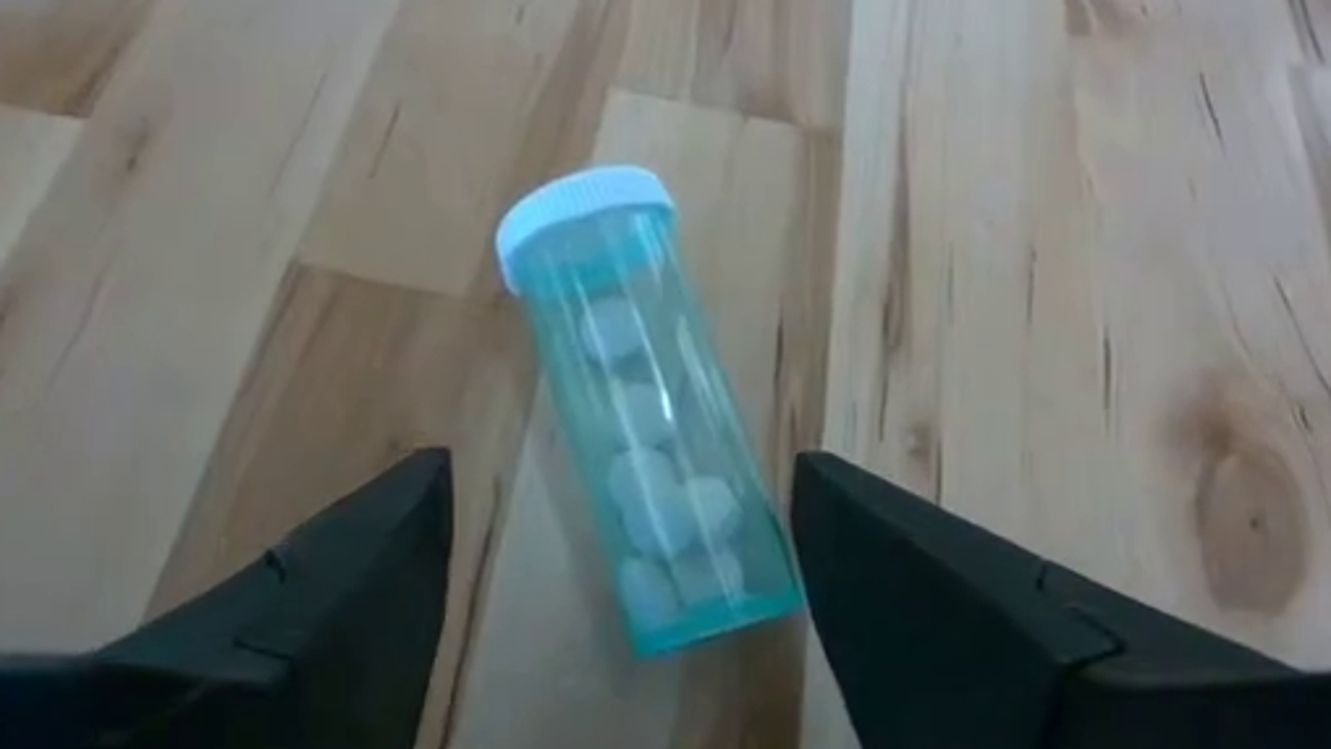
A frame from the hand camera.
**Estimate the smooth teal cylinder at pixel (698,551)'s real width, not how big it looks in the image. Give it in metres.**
0.024 metres

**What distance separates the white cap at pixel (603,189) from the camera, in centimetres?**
11.7 centimetres

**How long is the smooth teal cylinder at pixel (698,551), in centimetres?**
5.8 centimetres

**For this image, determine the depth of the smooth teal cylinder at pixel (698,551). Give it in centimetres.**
10.9 centimetres

